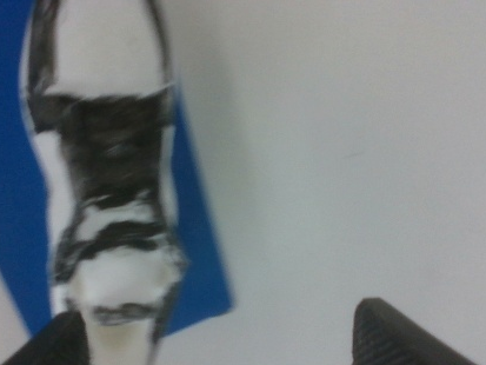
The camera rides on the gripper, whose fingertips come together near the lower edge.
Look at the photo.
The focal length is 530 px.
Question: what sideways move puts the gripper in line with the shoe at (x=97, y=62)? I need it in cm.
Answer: left 4.1 cm

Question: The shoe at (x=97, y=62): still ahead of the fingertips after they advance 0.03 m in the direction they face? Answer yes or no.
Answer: yes

